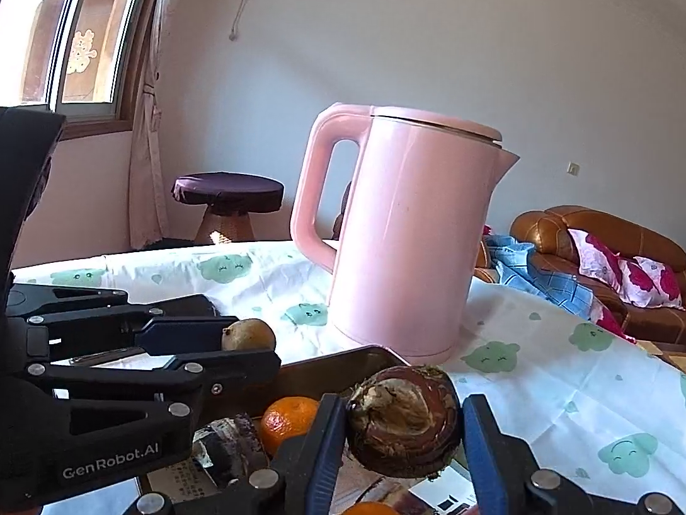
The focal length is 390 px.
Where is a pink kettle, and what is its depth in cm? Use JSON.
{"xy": [426, 179], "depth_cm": 30.0}
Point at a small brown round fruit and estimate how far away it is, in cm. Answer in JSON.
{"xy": [404, 418], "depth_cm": 10.7}
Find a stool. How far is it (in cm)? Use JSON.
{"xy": [230, 196], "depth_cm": 172.1}
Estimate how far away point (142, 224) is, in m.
1.807
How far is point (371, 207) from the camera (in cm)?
32.8
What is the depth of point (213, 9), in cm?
163.0
